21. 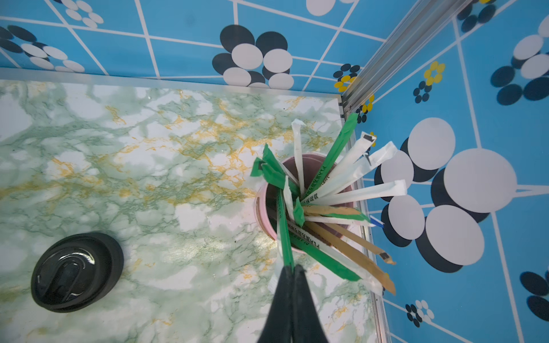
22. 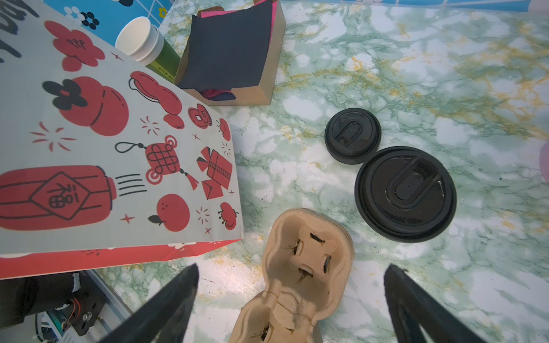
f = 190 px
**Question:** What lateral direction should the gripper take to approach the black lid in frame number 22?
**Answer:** right

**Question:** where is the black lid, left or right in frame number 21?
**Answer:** left

